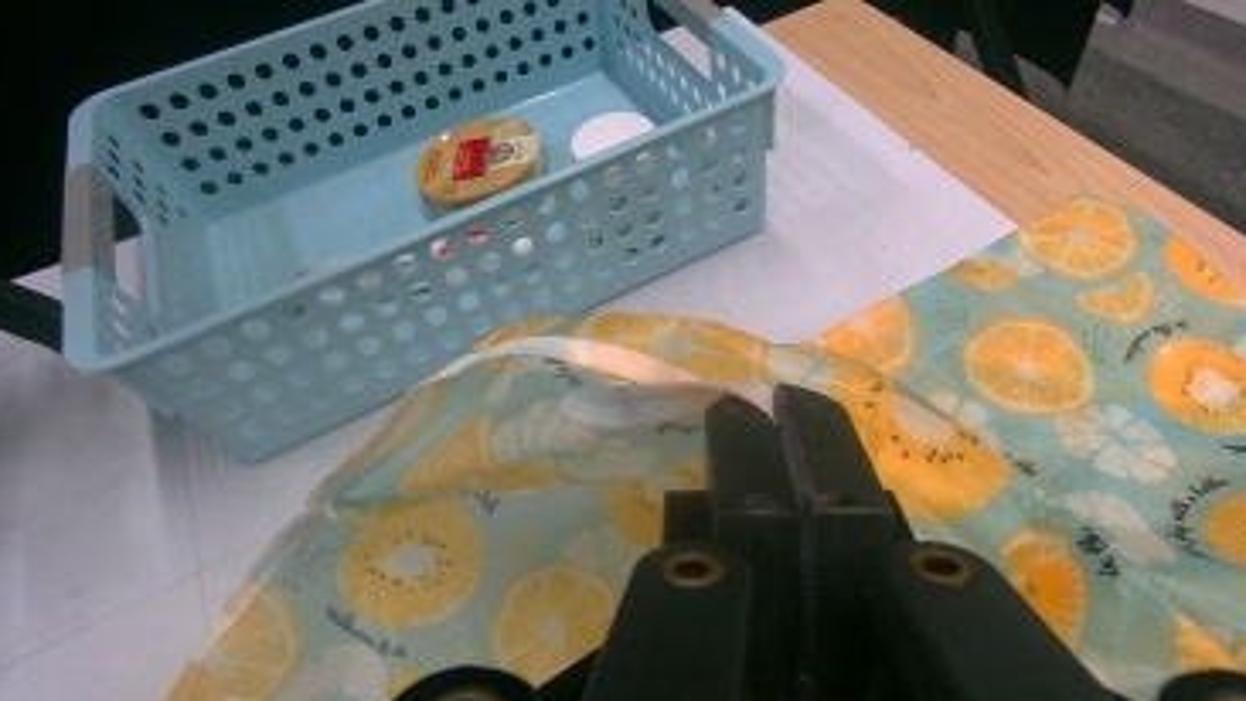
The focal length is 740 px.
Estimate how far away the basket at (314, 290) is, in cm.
28.5
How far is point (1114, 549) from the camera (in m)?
0.240
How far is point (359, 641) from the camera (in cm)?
24.2
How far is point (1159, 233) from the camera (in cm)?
33.2
